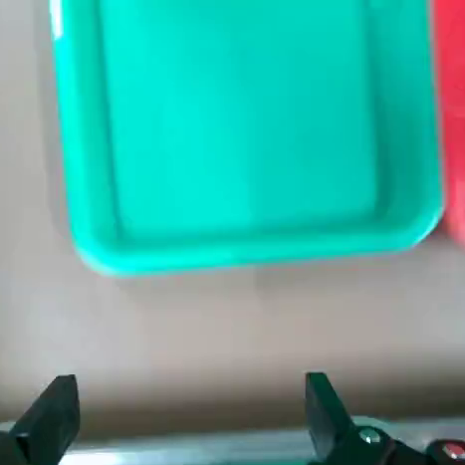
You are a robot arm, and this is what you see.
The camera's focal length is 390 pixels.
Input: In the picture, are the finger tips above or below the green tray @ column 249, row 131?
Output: In the picture, the finger tips are below the green tray @ column 249, row 131.
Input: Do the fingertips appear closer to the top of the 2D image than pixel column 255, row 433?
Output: Yes.
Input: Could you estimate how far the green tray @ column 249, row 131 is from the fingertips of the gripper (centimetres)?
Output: 20.5 cm away.
